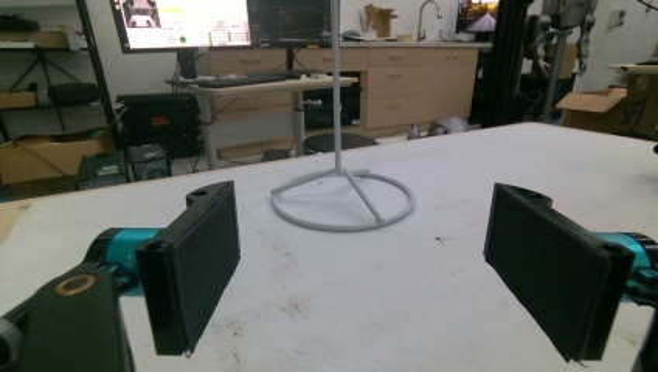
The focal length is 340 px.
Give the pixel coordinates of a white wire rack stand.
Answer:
(342,203)

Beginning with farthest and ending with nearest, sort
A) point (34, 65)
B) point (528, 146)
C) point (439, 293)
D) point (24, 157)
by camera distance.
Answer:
point (34, 65) > point (24, 157) > point (528, 146) > point (439, 293)

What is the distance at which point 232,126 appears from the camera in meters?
1.795

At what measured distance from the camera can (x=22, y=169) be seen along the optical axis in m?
2.060

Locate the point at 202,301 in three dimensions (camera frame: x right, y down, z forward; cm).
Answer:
(-2.9, 2.6, 7.6)

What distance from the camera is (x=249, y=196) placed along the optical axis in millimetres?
349

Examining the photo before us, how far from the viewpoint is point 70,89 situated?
2.373m

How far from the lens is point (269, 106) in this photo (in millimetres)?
2604

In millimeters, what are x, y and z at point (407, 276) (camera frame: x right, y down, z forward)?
(51, 60, 222)

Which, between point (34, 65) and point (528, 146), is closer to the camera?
point (528, 146)

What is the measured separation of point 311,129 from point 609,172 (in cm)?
244.4

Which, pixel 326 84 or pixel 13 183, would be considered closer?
pixel 326 84

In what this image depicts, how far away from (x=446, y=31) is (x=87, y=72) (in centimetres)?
310.8

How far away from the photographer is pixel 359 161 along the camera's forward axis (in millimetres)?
450

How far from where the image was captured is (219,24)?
1625 mm

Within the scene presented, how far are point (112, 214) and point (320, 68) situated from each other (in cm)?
239.1

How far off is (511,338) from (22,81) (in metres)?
3.423

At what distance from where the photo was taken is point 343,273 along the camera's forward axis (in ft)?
0.743
